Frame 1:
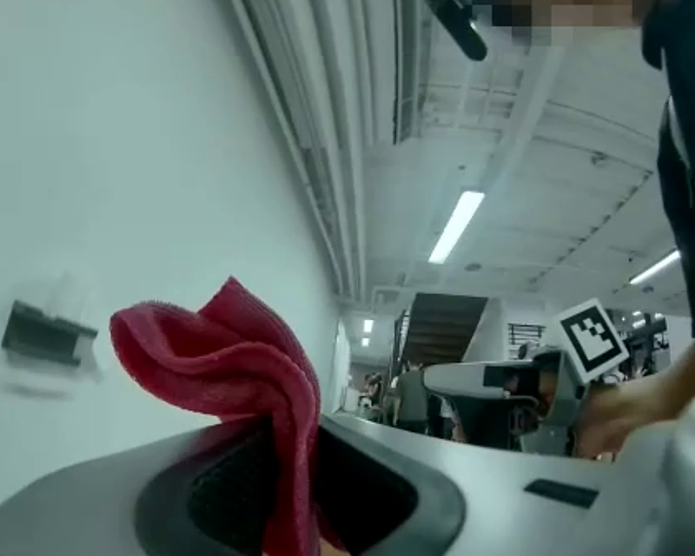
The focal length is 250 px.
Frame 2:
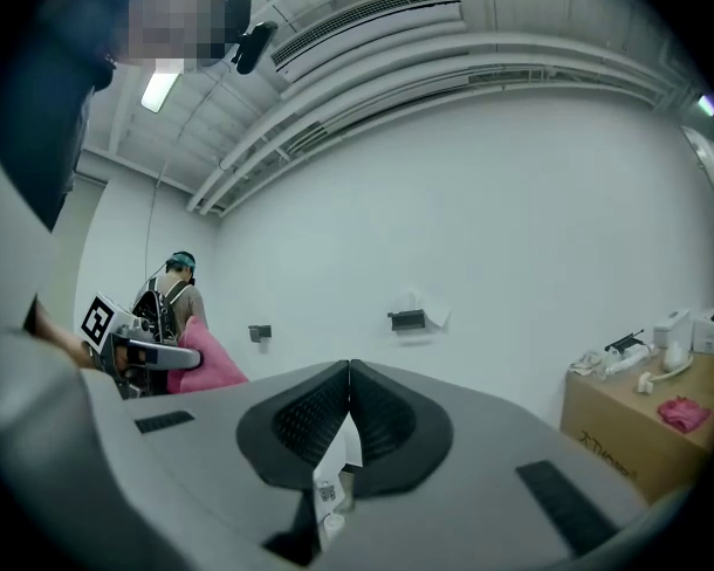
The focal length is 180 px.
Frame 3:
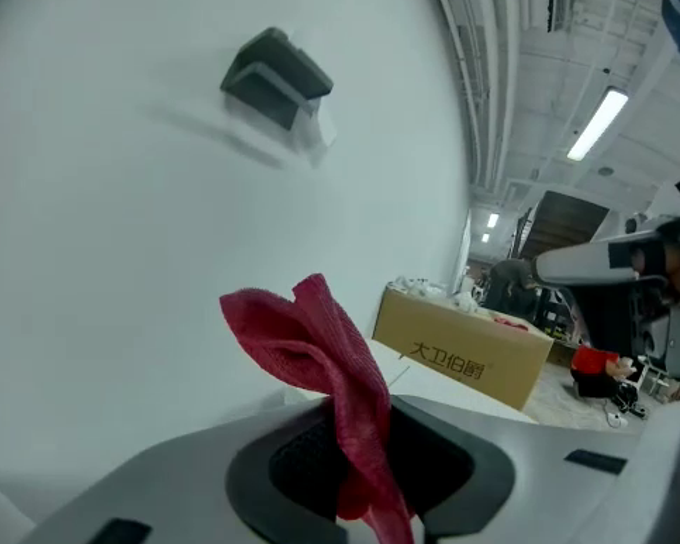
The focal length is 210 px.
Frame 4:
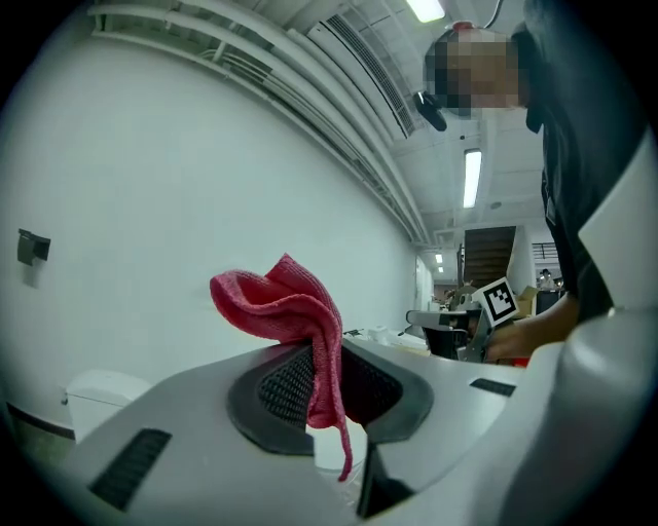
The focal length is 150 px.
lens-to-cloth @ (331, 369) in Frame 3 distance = 3.2 inches.
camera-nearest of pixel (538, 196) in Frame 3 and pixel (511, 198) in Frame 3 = Pixel (538, 196) in Frame 3.
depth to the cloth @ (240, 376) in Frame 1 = 3.3 inches.
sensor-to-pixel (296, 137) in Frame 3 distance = 16.1 inches.
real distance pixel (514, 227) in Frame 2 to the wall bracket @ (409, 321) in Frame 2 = 27.7 inches.
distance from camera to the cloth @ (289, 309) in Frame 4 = 3.6 inches.
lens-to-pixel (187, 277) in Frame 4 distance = 23.2 inches.
